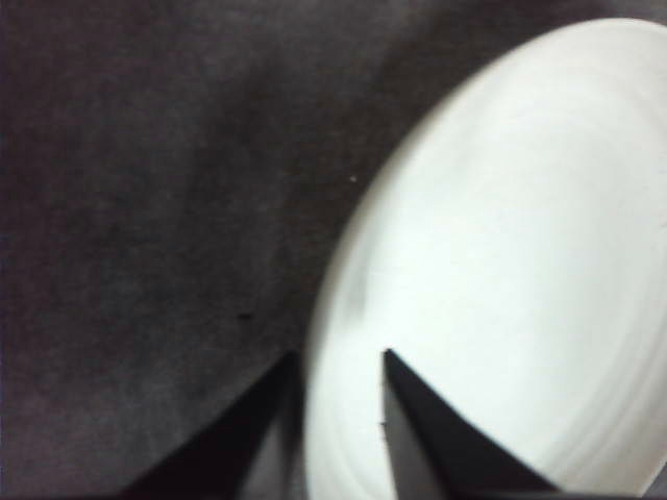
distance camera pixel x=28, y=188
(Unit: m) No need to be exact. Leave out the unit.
0.10
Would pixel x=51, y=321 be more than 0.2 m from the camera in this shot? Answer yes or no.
No.
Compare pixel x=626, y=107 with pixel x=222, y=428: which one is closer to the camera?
pixel x=222, y=428
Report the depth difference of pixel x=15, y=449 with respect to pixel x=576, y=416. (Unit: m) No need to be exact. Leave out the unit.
-0.07
